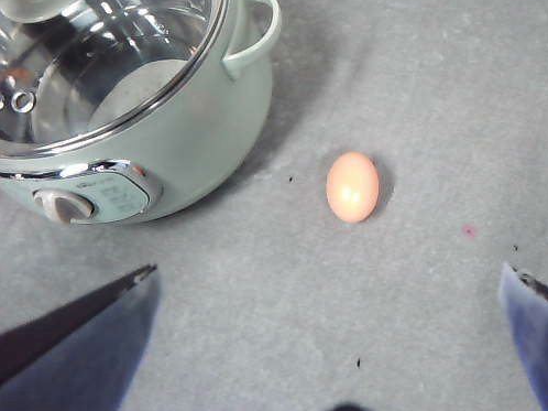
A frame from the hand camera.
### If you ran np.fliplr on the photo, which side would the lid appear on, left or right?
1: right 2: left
1

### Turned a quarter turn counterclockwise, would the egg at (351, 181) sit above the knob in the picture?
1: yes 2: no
1

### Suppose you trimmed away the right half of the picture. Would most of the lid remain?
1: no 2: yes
2

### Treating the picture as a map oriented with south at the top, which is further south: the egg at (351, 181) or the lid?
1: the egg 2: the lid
2

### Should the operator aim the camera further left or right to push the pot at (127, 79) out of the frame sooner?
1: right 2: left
1

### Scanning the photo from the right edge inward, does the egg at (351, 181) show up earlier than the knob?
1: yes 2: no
1

